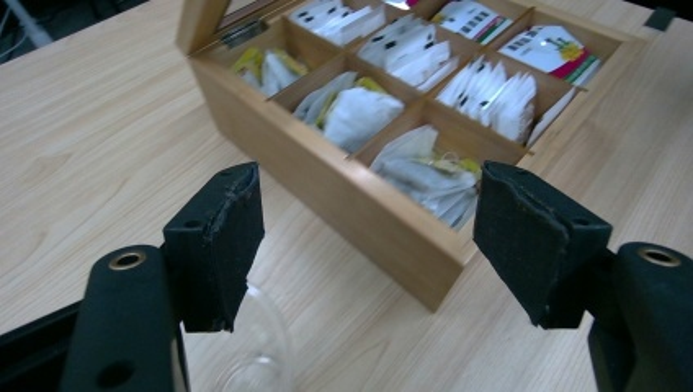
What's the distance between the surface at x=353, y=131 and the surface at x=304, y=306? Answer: 11.5 cm
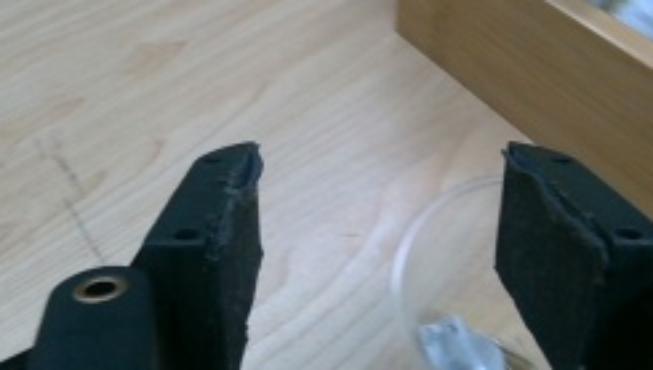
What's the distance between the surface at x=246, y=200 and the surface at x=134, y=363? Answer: 4.0 cm
